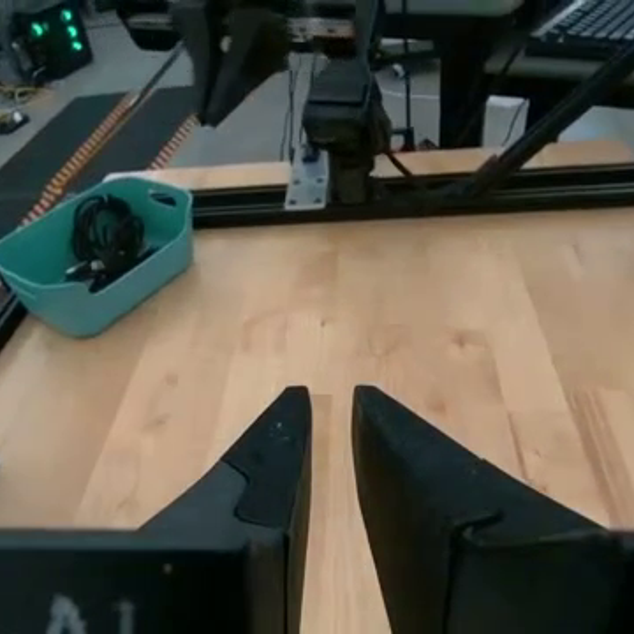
Is the teal bin at (30,254) more than 10 cm wide from edge to edge? Answer yes or no.
yes
For the teal bin at (30,254) to end up horizontally centred in the image, which way sideways does it need to move?
right
